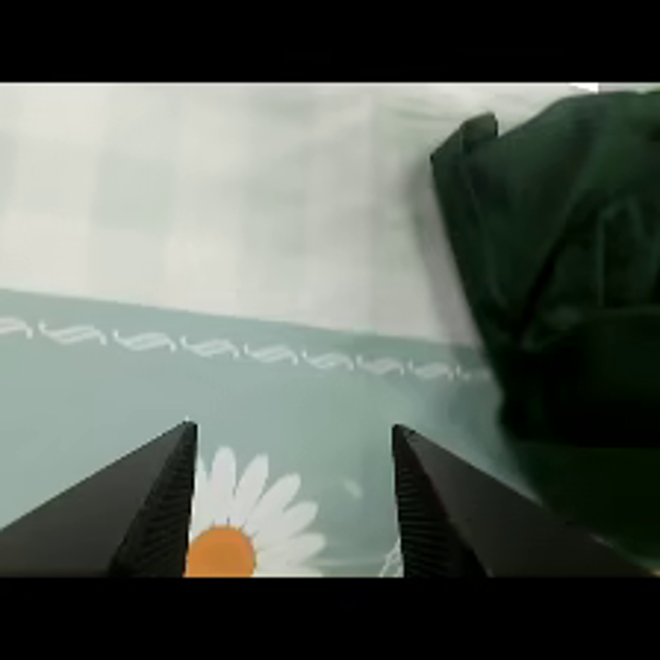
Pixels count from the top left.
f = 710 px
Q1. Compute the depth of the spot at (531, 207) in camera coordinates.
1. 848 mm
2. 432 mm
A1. 2

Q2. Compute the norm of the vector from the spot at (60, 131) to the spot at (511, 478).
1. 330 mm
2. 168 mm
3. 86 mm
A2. 1

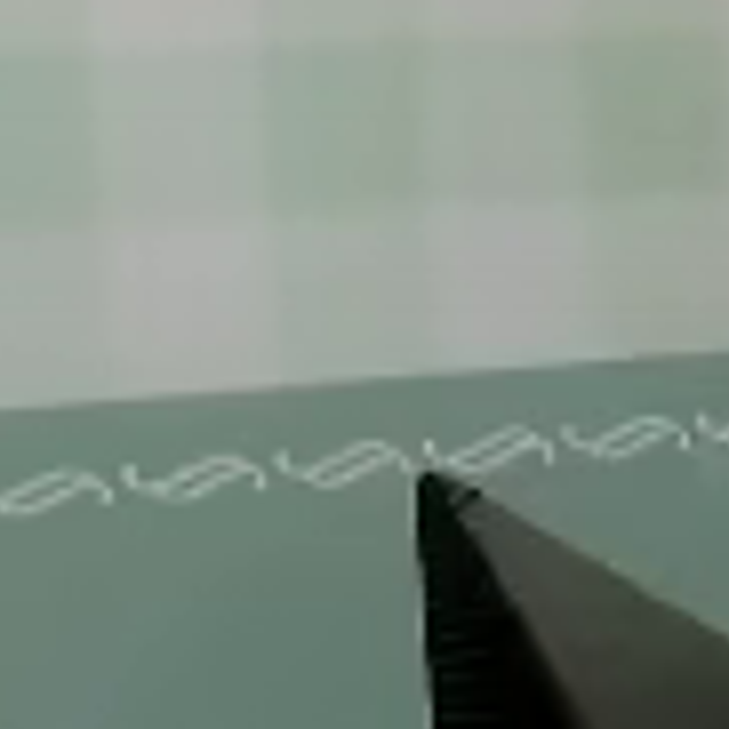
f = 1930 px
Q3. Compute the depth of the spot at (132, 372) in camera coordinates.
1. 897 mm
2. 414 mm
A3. 2

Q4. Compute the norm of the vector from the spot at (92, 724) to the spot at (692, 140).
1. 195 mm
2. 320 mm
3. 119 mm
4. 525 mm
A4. 1

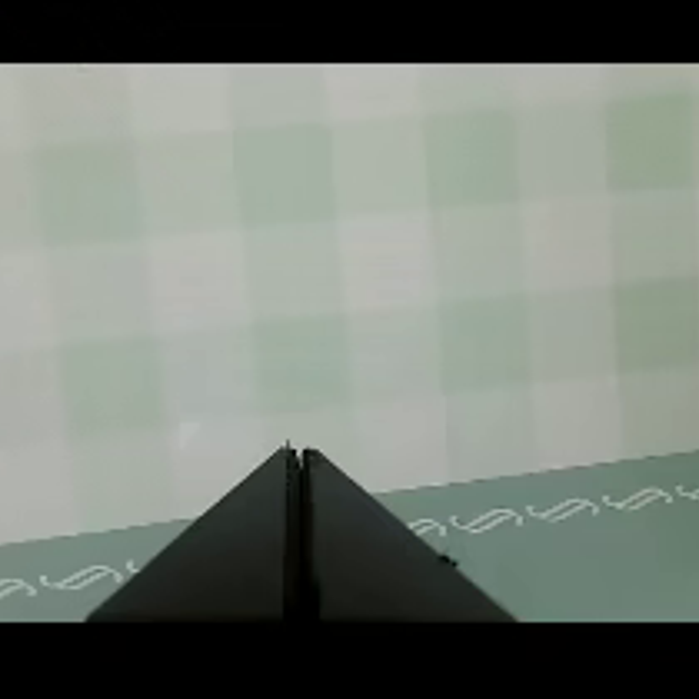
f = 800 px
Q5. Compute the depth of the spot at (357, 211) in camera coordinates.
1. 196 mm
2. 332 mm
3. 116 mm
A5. 2

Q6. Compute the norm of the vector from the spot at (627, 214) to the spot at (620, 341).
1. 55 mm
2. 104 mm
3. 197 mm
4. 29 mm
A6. 1

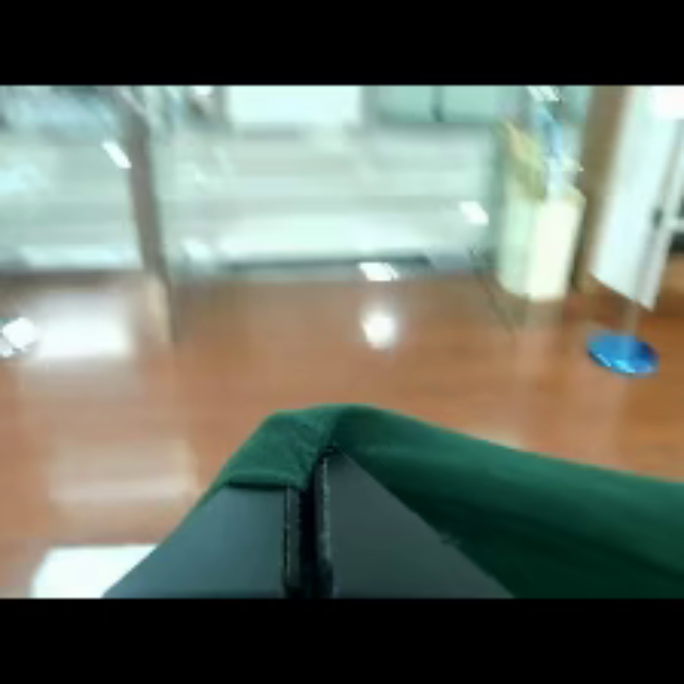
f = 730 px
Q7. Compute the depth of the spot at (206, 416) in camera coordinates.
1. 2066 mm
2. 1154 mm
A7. 2

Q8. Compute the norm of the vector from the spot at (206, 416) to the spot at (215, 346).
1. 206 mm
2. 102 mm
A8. 1

